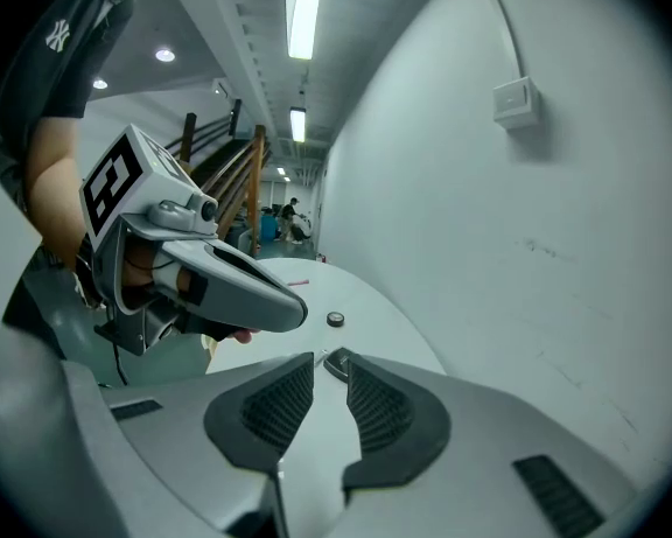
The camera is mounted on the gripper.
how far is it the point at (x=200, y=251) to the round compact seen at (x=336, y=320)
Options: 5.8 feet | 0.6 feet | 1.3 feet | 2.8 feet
1.3 feet
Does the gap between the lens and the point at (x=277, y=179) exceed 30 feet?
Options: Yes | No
No
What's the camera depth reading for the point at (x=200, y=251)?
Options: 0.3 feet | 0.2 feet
0.3 feet
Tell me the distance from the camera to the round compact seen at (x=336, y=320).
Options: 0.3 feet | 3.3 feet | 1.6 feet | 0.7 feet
1.6 feet
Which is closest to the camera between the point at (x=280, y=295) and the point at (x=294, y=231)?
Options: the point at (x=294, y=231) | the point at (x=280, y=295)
the point at (x=280, y=295)
